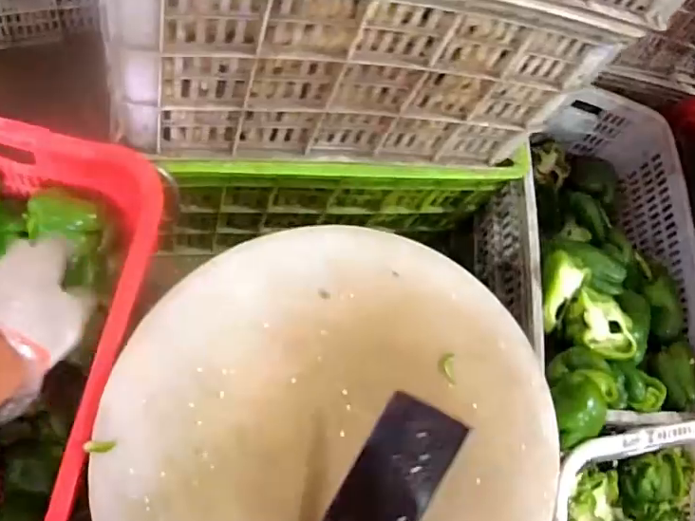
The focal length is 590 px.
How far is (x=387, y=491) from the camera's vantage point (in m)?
0.46

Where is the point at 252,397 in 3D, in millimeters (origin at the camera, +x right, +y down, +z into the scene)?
(-83, 124, 514)

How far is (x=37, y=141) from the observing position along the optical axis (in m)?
0.56

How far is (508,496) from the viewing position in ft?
1.82

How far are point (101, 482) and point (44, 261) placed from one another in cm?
20.0

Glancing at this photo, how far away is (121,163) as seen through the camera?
22.46 inches

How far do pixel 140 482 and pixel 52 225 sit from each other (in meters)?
0.31

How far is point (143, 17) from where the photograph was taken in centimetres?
40.3

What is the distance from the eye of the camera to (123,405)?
0.48 metres

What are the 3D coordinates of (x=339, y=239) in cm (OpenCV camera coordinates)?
(-0.8, -2.1, 59.2)

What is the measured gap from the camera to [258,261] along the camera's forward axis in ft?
1.82

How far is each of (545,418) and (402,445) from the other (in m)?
0.21

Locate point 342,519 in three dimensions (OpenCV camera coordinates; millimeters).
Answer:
(6, 218, 466)

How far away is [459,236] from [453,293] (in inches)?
11.36

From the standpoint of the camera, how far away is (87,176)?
0.60 m

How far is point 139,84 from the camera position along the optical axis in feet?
1.59
